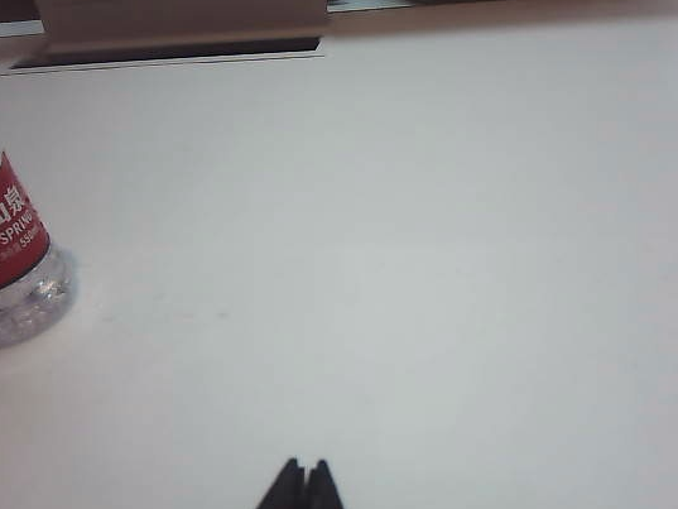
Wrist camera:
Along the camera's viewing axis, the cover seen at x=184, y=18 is 0.703 m out.
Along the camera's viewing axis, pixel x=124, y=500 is 0.224 m out.
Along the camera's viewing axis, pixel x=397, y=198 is 0.368 m out.
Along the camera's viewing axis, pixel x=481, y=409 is 0.232 m out.
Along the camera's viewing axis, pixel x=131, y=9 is 0.705 m out.
